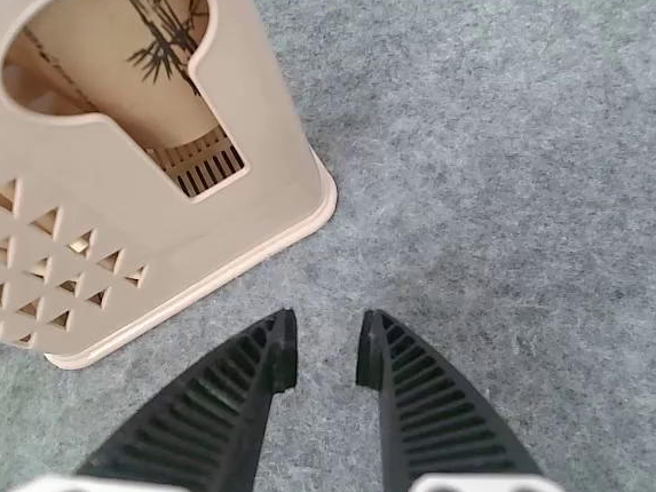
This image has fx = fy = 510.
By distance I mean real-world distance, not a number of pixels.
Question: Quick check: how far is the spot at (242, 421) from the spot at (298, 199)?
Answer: 4.7 inches.

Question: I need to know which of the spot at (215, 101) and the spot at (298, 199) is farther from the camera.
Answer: The spot at (298, 199).

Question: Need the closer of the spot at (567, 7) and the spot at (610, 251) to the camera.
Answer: The spot at (610, 251).

